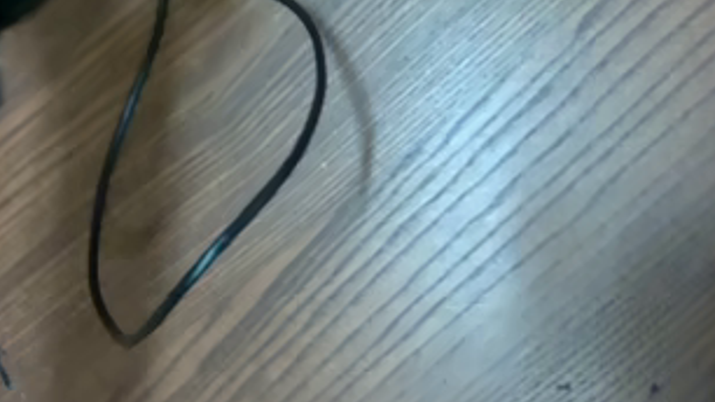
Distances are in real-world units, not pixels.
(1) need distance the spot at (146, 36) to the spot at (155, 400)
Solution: 0.195 meters
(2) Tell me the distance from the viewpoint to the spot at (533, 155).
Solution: 0.353 meters
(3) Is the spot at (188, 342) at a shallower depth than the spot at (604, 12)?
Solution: No
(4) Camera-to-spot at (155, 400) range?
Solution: 0.415 meters
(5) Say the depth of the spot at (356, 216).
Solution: 0.379 meters
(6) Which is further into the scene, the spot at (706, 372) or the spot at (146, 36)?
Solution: The spot at (146, 36)
